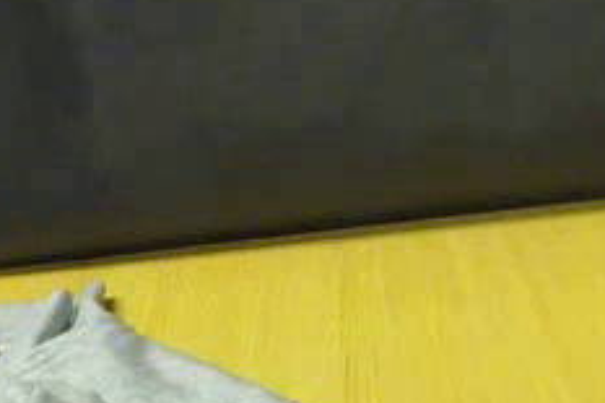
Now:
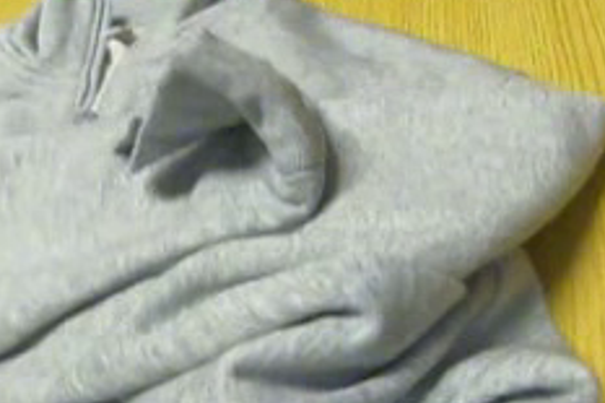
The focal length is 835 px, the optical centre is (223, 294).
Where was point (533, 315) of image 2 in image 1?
out of view
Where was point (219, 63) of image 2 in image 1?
out of view
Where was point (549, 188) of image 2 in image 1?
out of view
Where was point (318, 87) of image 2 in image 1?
out of view
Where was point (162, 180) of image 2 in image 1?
out of view
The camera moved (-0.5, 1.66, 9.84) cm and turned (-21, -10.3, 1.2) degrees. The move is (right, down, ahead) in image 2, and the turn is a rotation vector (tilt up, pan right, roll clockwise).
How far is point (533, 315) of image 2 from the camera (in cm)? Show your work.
Same point in image 1: out of view, so can't triangulate
Estimated depth ≈ 24.9 cm
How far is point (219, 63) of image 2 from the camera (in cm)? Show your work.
Same point in image 1: out of view, so can't triangulate
Estimated depth ≈ 24.3 cm
